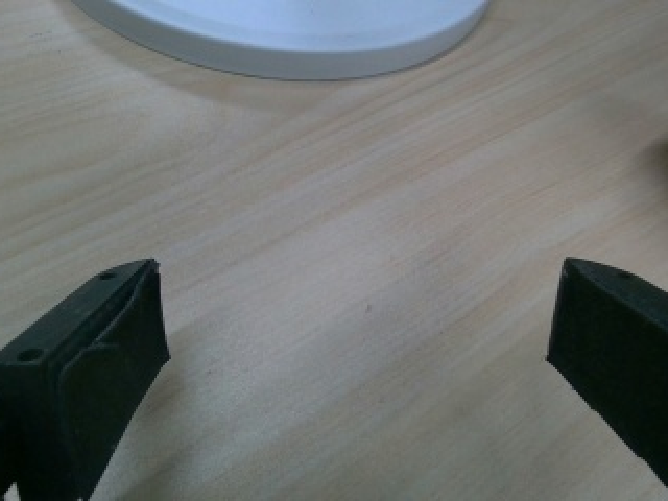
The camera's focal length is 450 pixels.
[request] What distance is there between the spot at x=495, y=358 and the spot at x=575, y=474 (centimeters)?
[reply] 3.2 cm
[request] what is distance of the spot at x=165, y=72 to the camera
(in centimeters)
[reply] 15.2 cm
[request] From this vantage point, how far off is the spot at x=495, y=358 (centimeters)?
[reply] 12.4 cm
